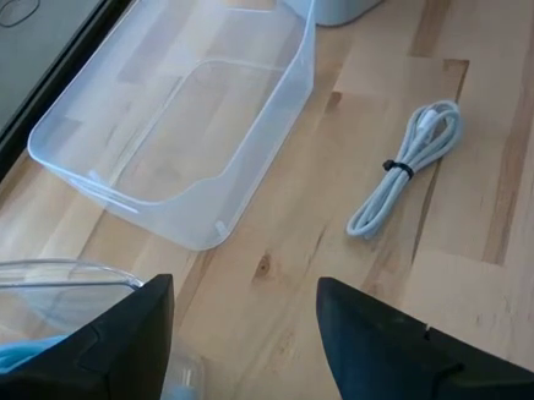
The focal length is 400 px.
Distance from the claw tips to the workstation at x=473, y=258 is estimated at 182 millimetres.
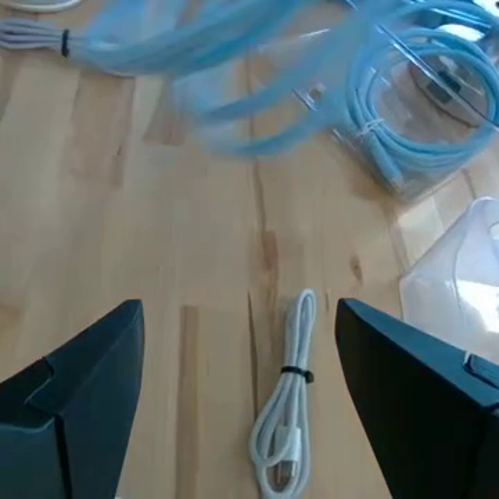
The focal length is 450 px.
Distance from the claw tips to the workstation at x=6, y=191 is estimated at 229 millimetres.
